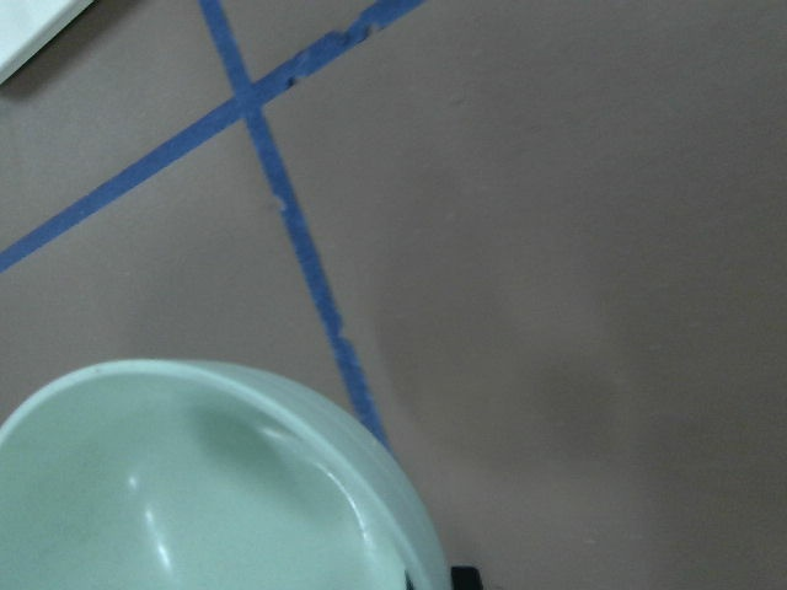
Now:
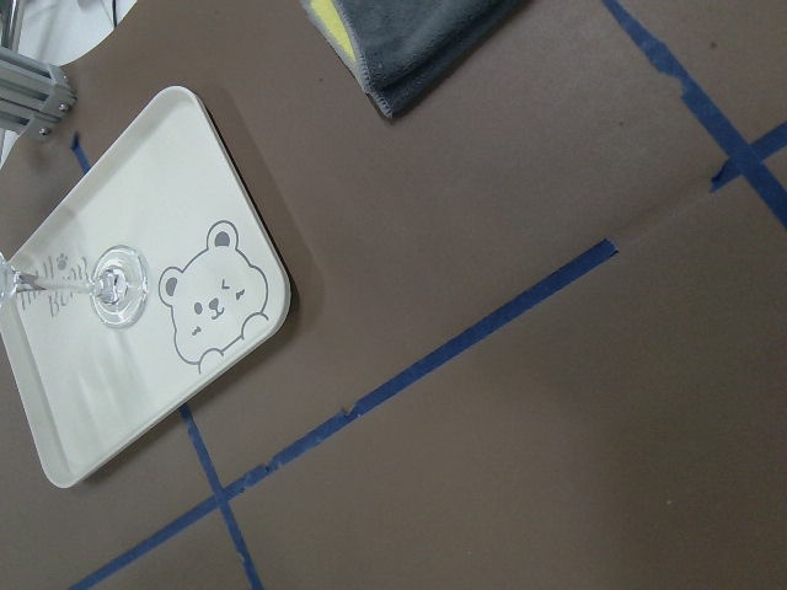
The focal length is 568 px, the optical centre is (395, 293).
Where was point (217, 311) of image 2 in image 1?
out of view
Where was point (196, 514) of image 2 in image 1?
[200, 129]
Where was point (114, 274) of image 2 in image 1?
out of view
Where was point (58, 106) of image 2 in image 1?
out of view
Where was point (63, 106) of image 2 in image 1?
out of view
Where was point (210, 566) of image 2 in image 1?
[221, 217]
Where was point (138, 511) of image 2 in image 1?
[94, 134]
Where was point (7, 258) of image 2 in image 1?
out of view
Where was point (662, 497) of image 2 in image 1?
out of view
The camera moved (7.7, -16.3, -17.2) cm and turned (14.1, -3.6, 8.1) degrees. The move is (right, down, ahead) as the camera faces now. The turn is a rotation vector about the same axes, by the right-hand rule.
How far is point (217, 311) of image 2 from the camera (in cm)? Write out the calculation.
Same point in image 1: out of view, so can't triangulate
Depth by eye ≈ 42.4 cm
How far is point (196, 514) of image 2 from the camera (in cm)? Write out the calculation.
Same point in image 1: (200, 129)
Lens distortion: small
Without the rotation = (200, 129) rotated by (-14.1, 3.6, -8.1) degrees = (234, 299)
Parallax in y = 299 - 514 = -215 px
Pixels from centre = 299 - 293 = 6 px
Depth = (focal length · move down - pixels from centre · move ahead) / parallax = (568 · (-16.3) - 6 · (-17.2)) / (-215) = (-9258.4 - (-103.2)) / (-215) = -9155.2 / (-215) = 42.6 cm
